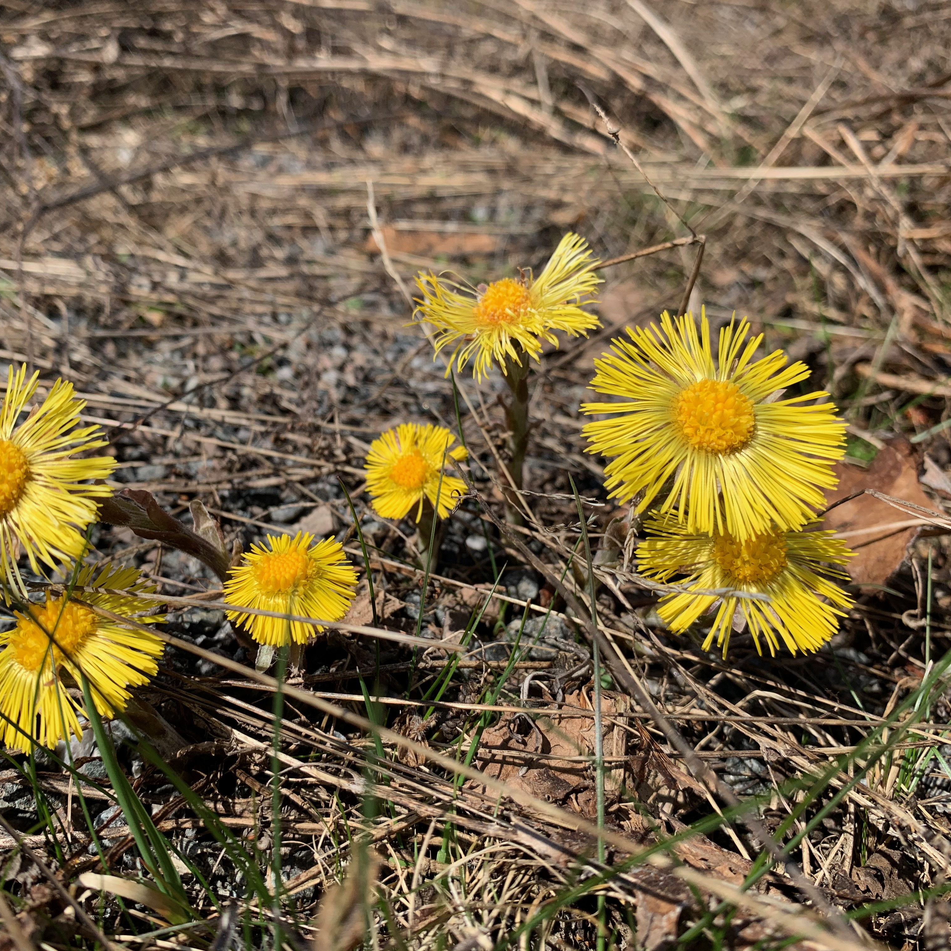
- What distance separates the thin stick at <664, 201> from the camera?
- approx. 6.2 in
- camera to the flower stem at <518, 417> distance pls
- approx. 6.1 in
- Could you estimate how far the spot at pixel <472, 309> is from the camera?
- approx. 5.7 in
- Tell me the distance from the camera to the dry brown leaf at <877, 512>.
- approx. 6.5 in
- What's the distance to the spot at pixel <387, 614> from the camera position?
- approx. 6.1 in
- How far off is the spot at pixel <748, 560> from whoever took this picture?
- approx. 5.4 in
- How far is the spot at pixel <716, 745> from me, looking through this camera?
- approx. 5.8 in
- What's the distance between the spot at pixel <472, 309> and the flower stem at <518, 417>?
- approx. 0.8 in
